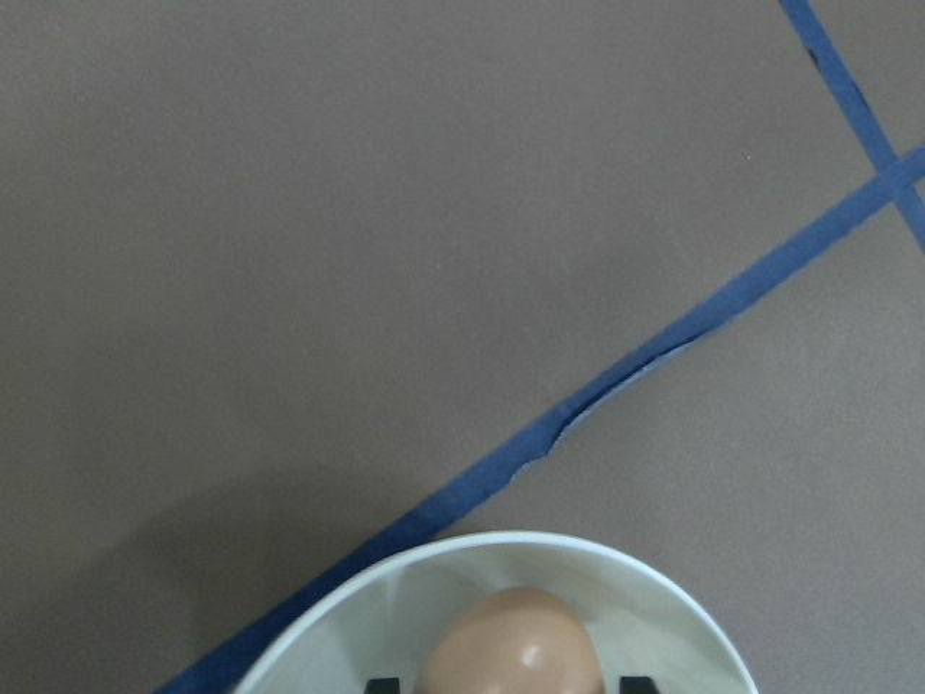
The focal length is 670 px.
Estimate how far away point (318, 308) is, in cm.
17.3
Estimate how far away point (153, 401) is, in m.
0.163
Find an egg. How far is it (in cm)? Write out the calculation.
Pixel: (518, 642)
Edge pixels: (440, 640), (590, 640)
Apparent size = 590 - 440 = 150 px
Actual size: about 3.6 cm
Distance from the camera = focal length * actual size / apparent size = 670 * 3.6 / 150 = 16.1 cm
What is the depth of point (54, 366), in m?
0.158
